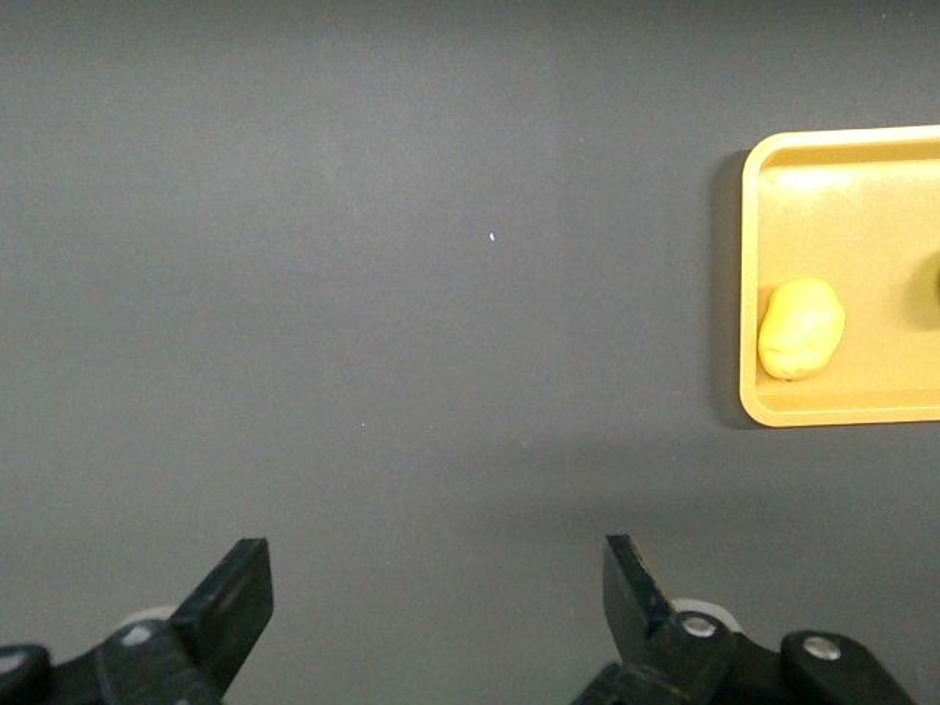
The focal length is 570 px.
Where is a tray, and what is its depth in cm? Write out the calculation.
Position in the image: (840, 206)
Edge pixels: (840, 131), (840, 423)
Apparent span = 423 - 131 = 292 px
Actual span: about 26.2 cm
Depth = focal length * actual span / apparent span = 570 * 26.2 / 292 = 51.1 cm
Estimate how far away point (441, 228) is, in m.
0.537
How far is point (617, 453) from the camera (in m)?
0.562
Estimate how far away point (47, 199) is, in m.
0.539
